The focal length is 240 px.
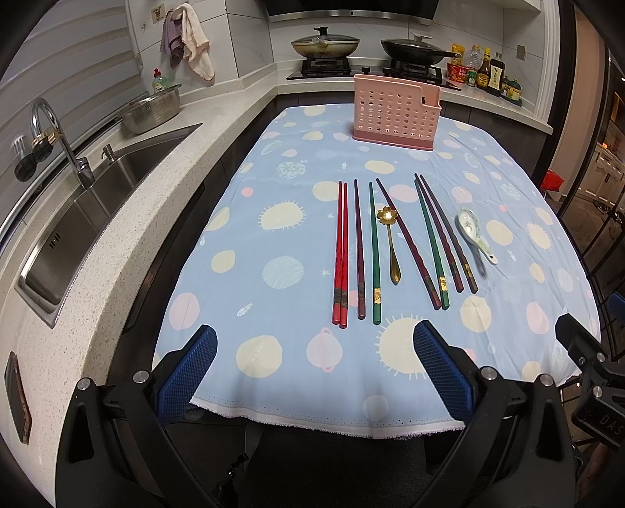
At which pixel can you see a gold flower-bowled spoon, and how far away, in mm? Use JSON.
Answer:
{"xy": [391, 242], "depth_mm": 292}

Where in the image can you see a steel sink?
[98, 195]

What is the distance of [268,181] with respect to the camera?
15.35 inches

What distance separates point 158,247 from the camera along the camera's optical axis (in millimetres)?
283

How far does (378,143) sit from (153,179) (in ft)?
1.495

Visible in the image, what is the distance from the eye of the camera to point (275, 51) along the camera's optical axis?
1.026 m

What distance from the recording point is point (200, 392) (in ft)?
0.624

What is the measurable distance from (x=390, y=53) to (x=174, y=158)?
3.519 ft

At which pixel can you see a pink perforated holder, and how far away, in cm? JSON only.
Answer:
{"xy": [397, 112], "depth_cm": 40.4}

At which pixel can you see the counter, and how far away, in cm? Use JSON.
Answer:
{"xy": [219, 129], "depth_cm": 45.5}

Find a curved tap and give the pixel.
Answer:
[59,137]

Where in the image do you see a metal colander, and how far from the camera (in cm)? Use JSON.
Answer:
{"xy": [152, 110], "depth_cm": 57.1}

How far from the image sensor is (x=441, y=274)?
0.253 meters

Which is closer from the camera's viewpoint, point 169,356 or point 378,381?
point 169,356

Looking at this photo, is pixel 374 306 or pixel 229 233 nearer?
pixel 374 306

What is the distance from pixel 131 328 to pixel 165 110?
0.764m

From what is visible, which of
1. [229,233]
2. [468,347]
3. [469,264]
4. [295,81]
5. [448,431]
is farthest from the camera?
[295,81]

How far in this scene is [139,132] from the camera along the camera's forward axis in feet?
1.999

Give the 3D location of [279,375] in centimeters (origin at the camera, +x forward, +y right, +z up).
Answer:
(20.0, -3.1, -11.3)

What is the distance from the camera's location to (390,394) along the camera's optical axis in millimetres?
180

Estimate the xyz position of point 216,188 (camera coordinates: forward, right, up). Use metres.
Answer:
(0.453, -0.197, 0.132)

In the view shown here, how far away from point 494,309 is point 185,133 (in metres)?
0.707

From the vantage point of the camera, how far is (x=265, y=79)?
87.7 cm
